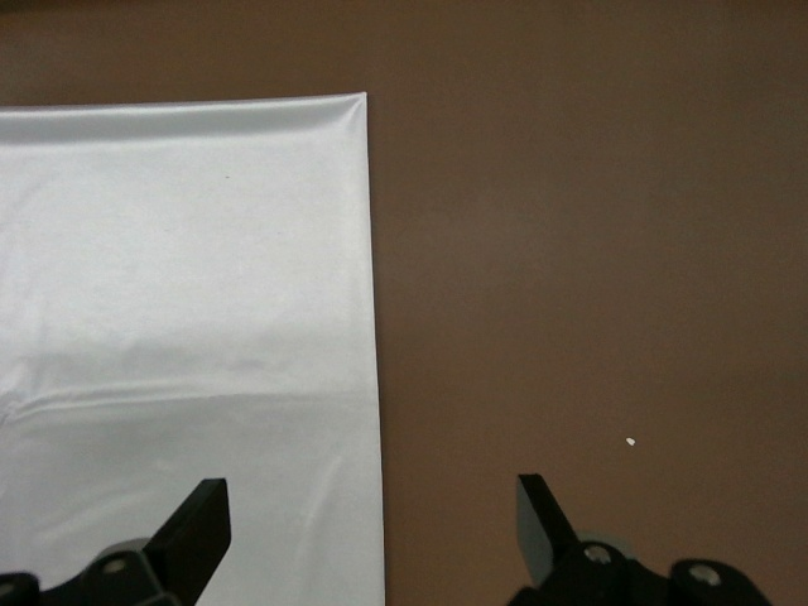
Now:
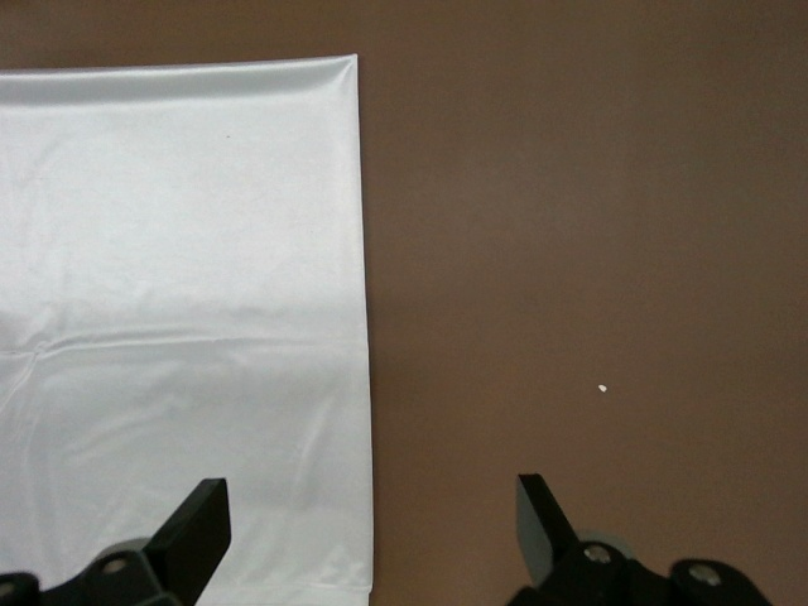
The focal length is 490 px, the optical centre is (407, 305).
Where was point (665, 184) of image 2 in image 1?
[689, 226]
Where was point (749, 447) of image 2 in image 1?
[789, 503]
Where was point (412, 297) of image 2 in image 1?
[426, 347]
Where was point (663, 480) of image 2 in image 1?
[699, 541]
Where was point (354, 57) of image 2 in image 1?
[363, 95]
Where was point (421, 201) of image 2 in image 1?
[434, 244]
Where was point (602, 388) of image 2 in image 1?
[630, 441]
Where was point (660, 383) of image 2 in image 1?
[692, 434]
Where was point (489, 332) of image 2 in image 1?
[509, 383]
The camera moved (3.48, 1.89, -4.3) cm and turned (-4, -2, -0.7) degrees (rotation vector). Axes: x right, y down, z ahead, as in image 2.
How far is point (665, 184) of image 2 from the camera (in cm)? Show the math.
Same point in image 1: (689, 226)
Lens distortion: small
Corrected for the turn = (689, 226) rotated by (4, 2, 0.7) degrees = (718, 192)
Disparity in x = 718 - 665 = 53 px
Pixels from centre = 718 - 407 = 311 px
Depth = (focal length · move right - pixels from centre · move ahead) / disparity = (490 · 3.48 - 311 · (-4.3)) / 53 = (1705.2 - (-1337.3)) / 53 = 3042.5 / 53 = 57.4 cm
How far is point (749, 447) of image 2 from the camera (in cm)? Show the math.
Same point in image 1: (789, 503)
Lens distortion: small
Corrected for the turn = (789, 503) rotated by (4, 2, 0.7) degrees = (805, 474)
Disparity in x = 805 - 749 = 56 px
Pixels from centre = 805 - 407 = 398 px
Depth = (focal length · move right - pixels from centre · move ahead) / disparity = (490 · 3.48 - 398 · (-4.3)) / 56 = (1705.2 - (-1711.4)) / 56 = 3416.6 / 56 = 61.0 cm
